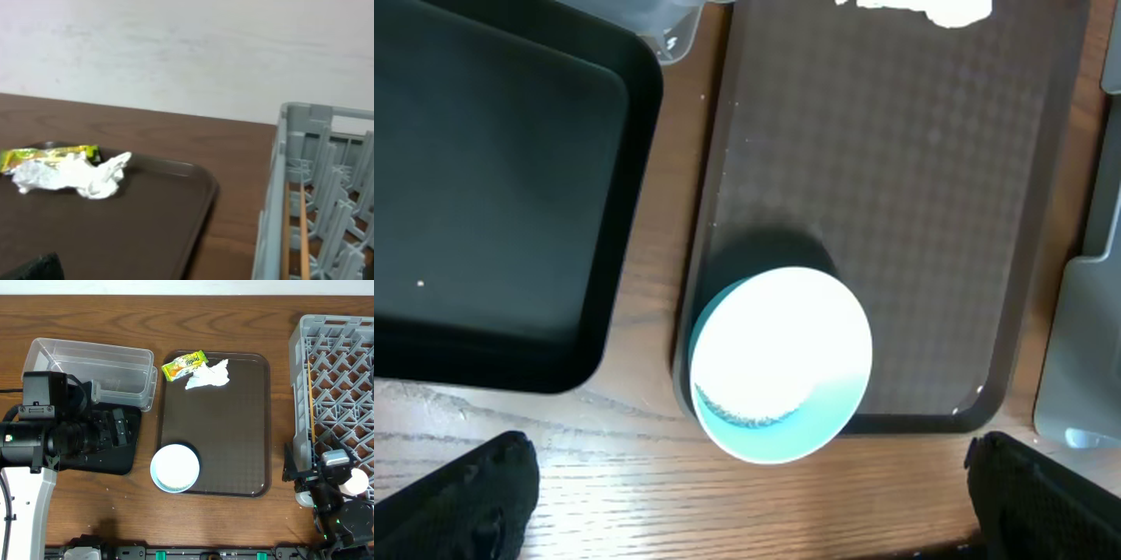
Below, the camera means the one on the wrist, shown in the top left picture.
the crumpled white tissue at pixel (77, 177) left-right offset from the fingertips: Left: 0.167m
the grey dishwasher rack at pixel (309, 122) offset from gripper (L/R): Right: 0.138m
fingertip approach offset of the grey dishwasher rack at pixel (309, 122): 0.349m
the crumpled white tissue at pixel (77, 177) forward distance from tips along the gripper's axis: 0.273m
